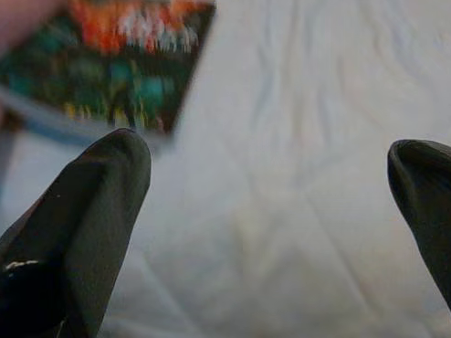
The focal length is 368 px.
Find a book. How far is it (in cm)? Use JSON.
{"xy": [106, 68], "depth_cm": 30.6}
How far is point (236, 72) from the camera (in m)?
0.315
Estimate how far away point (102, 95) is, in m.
0.286
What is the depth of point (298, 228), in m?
0.239
